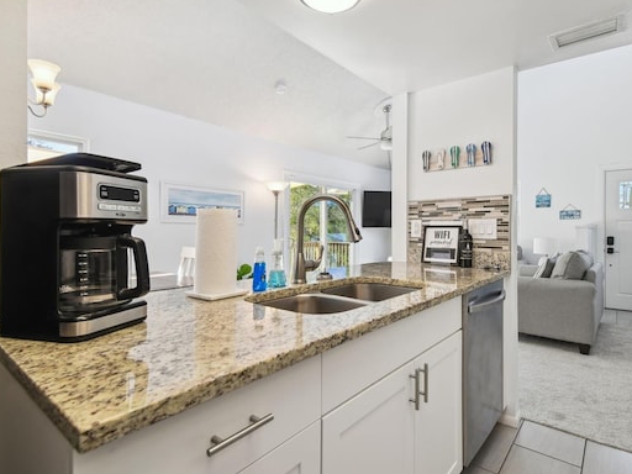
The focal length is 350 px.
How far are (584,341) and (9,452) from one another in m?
3.81

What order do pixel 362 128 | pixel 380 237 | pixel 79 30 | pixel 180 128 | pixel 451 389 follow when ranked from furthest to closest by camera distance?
pixel 380 237 → pixel 362 128 → pixel 180 128 → pixel 79 30 → pixel 451 389

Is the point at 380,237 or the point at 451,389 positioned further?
the point at 380,237

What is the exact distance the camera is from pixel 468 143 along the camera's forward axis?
7.33ft

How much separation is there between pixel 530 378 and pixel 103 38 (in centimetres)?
439

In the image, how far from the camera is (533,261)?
18.1 ft

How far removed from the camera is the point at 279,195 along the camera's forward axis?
518 cm

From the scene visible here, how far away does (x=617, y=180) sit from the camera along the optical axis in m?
4.67

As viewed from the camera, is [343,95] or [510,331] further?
[343,95]

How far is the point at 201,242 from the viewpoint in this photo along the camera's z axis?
1.26m

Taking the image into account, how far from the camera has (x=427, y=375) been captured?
1.25 meters

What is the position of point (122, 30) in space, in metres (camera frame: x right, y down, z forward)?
(-1.56, -1.69, 2.99)

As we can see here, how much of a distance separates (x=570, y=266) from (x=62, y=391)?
159 inches

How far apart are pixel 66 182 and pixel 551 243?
6.04 meters

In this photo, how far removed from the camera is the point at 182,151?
417 centimetres

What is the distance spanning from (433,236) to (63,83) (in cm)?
350

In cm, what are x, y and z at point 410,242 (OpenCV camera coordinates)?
(69, 4, 253)

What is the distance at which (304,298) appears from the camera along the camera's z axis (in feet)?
5.09

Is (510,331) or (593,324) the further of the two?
(593,324)

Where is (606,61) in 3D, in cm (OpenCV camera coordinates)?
(414, -251, 467)

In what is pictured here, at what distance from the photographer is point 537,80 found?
17.2 ft

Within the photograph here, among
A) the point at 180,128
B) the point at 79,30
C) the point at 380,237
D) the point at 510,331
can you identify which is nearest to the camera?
the point at 510,331

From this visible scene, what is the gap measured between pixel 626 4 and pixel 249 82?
3283 millimetres
